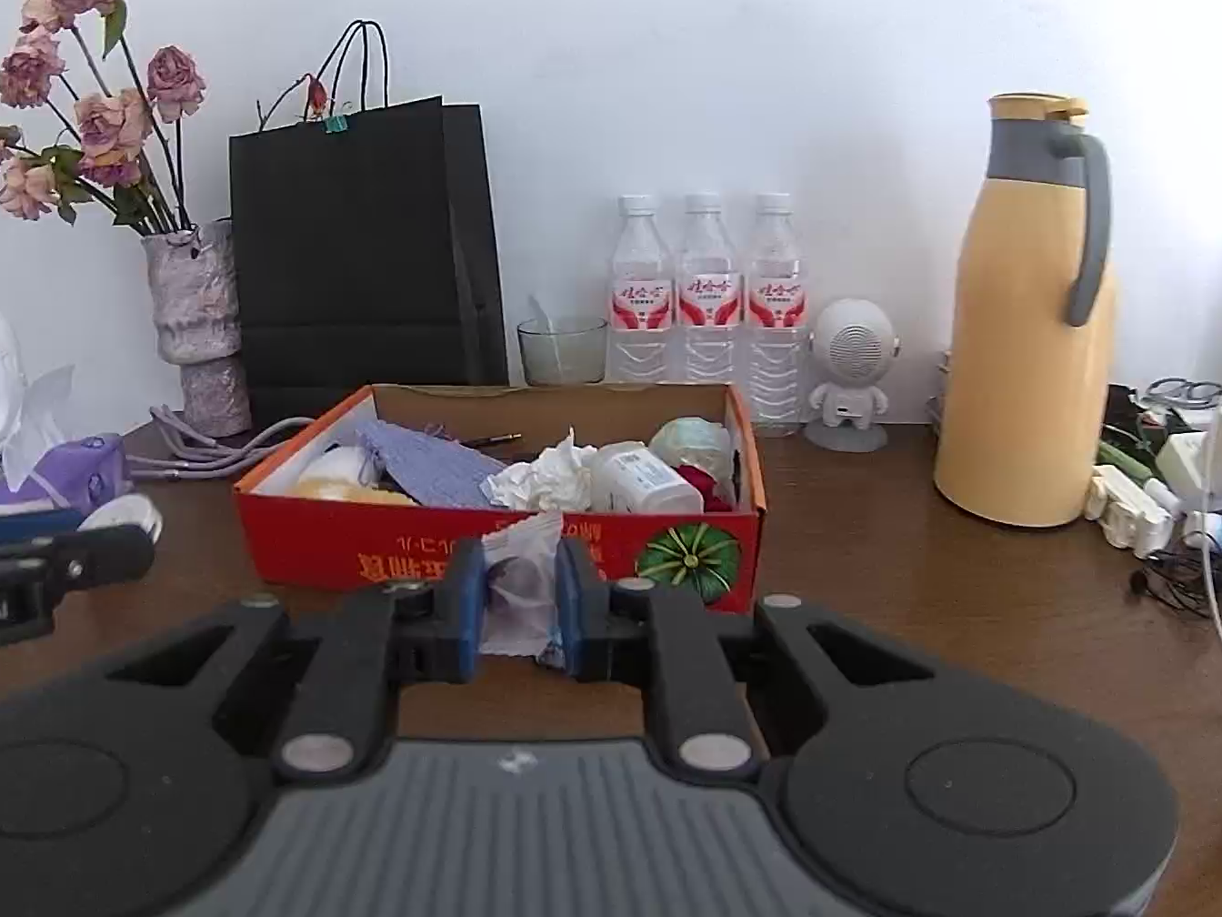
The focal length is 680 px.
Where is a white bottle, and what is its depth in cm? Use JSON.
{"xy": [641, 274], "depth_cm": 59.7}
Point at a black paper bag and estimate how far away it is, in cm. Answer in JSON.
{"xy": [363, 232], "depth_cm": 59.2}
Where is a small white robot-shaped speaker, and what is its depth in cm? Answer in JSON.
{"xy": [853, 339], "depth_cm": 54.1}
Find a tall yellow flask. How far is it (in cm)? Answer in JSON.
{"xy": [1035, 277], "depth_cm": 35.4}
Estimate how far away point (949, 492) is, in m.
0.446
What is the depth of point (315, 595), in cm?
41.5
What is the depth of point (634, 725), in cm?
29.2
